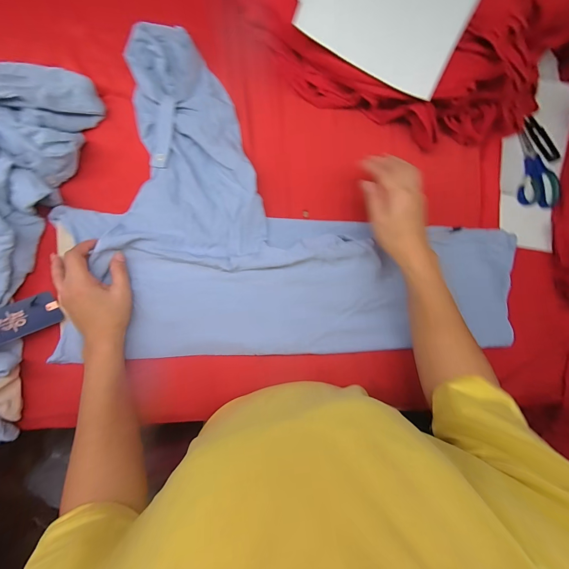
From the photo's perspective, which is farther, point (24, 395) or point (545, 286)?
point (545, 286)

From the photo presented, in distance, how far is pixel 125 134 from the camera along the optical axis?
39.1 cm

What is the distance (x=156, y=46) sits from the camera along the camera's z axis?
37.5 cm

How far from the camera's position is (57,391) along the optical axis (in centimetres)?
41.2

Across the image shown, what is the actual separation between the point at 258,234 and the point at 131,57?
28.6 cm

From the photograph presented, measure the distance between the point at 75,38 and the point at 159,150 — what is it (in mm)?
204

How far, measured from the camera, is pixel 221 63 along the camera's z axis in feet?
1.35

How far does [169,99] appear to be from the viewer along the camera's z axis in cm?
37.5

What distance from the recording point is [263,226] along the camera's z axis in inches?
15.89

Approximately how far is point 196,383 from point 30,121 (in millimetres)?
393

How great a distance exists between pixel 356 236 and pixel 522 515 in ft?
1.07

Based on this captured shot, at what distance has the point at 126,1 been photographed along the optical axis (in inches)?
15.70

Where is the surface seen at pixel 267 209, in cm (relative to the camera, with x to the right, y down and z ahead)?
(-2.5, -11.2, 41.2)

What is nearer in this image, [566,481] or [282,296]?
[566,481]

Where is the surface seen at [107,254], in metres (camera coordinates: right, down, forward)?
(-0.233, -0.040, 0.361)

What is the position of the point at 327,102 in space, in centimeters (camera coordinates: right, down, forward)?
(6.5, -27.9, 41.9)

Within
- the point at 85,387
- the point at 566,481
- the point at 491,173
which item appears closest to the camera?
the point at 566,481

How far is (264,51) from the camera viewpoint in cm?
41.0

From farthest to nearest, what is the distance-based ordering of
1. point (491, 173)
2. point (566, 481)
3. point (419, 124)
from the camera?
1. point (491, 173)
2. point (419, 124)
3. point (566, 481)

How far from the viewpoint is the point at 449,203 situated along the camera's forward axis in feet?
1.56

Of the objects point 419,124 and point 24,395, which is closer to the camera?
point 24,395

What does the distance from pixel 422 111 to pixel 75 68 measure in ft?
1.62

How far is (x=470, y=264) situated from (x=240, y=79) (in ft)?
1.53
